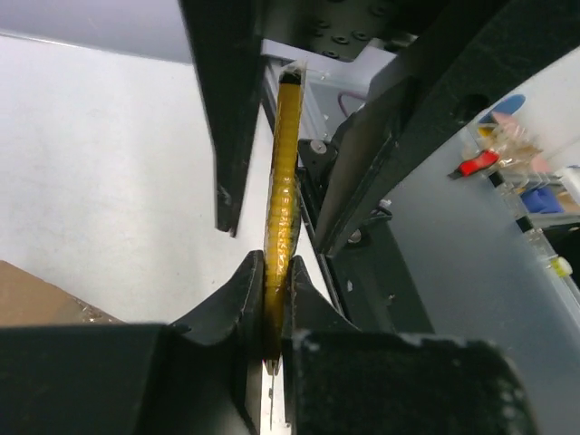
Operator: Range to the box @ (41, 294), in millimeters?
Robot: 241 millimeters
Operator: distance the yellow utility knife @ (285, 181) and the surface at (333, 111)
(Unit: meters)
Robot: 0.589 meters
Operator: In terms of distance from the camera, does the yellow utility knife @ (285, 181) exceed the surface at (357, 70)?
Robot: nope
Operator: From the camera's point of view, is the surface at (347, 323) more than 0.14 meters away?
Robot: nope
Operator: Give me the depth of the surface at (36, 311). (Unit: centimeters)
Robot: 23.5 centimeters
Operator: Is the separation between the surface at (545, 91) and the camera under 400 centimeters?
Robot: yep
